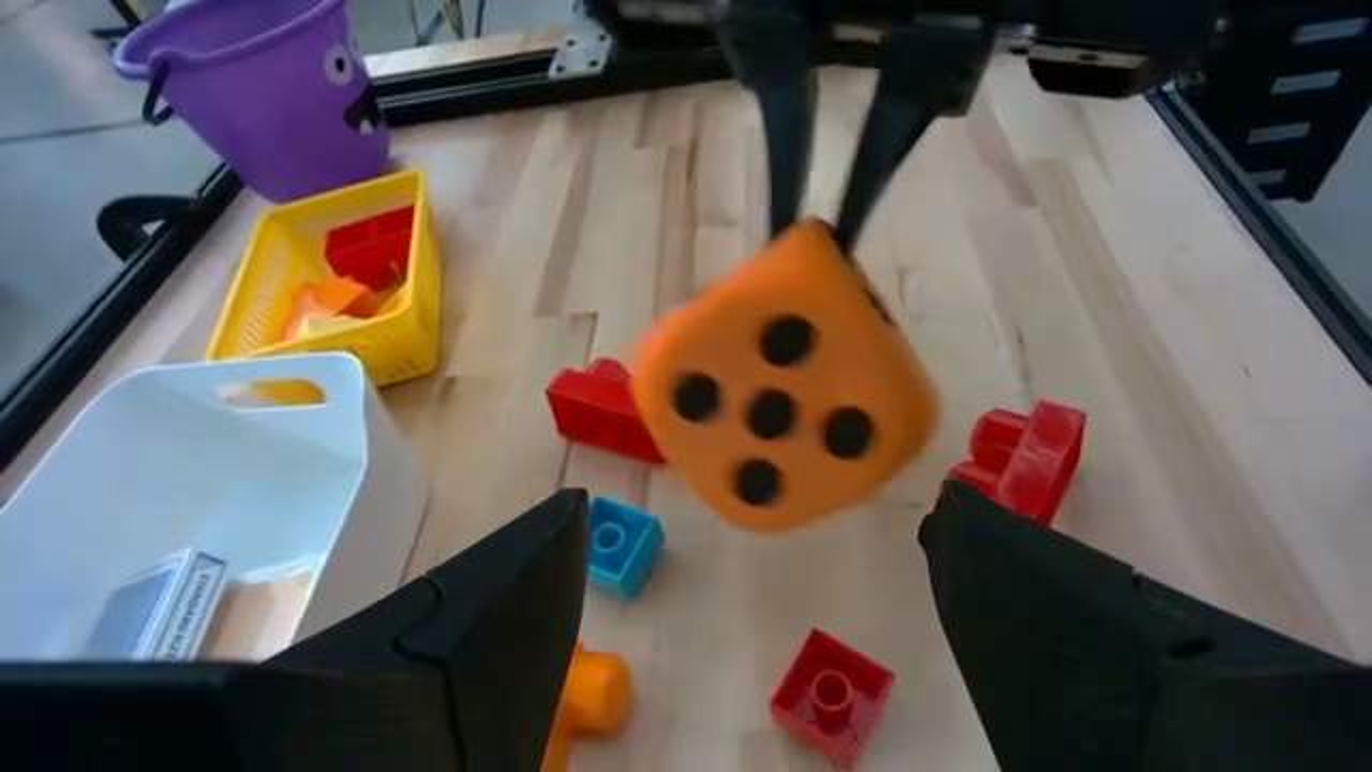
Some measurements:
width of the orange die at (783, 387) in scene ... 0.077 metres
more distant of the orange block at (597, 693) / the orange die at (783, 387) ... The orange block
